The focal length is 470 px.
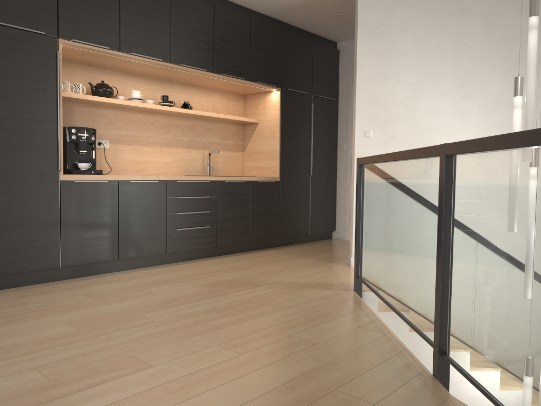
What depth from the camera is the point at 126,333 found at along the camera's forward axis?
253cm

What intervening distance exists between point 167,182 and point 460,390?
10.1 ft

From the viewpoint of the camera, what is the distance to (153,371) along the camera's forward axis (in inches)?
80.4

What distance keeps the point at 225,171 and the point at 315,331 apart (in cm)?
343

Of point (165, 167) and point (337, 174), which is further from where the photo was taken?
point (337, 174)

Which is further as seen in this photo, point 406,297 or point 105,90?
point 105,90

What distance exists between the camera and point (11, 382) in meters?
1.92

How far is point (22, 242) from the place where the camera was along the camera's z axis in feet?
11.4

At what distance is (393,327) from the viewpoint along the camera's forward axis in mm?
3613

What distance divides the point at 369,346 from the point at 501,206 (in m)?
1.13

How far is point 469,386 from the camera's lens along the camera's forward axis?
3.67 meters

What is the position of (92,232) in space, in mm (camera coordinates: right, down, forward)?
(-1476, 248, 3890)

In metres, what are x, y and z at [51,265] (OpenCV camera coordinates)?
(-1.71, 0.48, 3.65)

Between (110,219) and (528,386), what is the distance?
11.1ft

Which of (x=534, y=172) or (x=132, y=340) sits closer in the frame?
(x=534, y=172)

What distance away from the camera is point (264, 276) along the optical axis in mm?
4025

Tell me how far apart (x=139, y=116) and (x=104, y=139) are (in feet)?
1.56

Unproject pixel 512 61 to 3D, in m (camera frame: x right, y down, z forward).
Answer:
(2.31, -1.35, 4.47)

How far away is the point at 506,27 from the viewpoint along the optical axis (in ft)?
14.6

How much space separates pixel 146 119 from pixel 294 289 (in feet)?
8.22

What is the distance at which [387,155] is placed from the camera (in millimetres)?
2748

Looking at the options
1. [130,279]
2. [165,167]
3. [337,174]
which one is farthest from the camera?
[337,174]

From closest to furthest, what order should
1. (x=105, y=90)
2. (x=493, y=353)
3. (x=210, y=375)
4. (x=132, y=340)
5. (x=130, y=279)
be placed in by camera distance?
(x=493, y=353) → (x=210, y=375) → (x=132, y=340) → (x=130, y=279) → (x=105, y=90)
